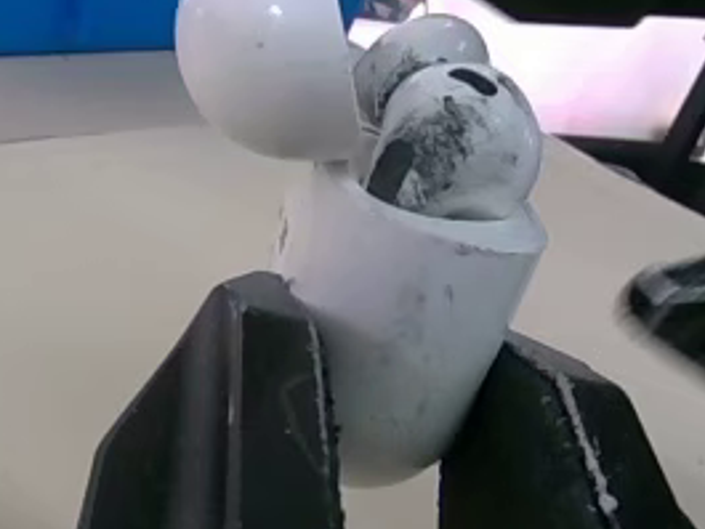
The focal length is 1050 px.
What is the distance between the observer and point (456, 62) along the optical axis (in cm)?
8.4

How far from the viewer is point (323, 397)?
0.073 meters

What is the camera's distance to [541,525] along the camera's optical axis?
0.073 metres

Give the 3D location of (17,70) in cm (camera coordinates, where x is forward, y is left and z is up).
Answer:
(44.2, 14.4, 8.3)

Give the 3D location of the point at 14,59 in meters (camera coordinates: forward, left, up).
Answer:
(0.451, 0.148, 0.089)

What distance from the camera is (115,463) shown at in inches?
2.82

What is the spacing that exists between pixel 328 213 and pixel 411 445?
0.020 meters

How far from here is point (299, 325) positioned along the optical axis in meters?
0.079

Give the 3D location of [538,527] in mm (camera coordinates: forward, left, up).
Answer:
(73, -13, -18)

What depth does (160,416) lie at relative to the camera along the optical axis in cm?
7.4

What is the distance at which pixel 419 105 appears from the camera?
0.078 m

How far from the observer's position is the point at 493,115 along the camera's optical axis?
7.8 centimetres

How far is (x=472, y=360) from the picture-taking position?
8.2 centimetres
